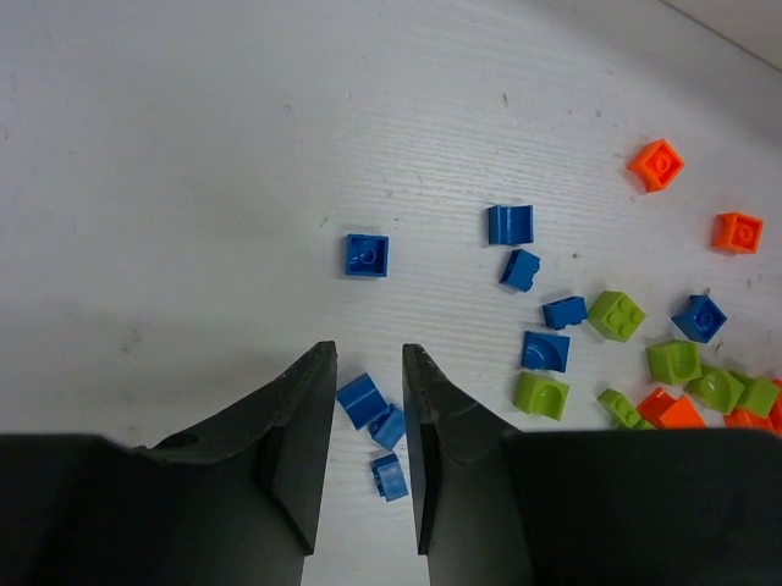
If a box is put right beside the blue brick at (508, 220) on its left-hand side in the picture, is it horizontally closer to the blue lego at (701, 320) than the blue brick at (508, 220) is?
no
If this photo were printed on clear film and viewed from the front, would the blue brick at (508, 220) be on the right or left of the blue lego at (701, 320)?
left
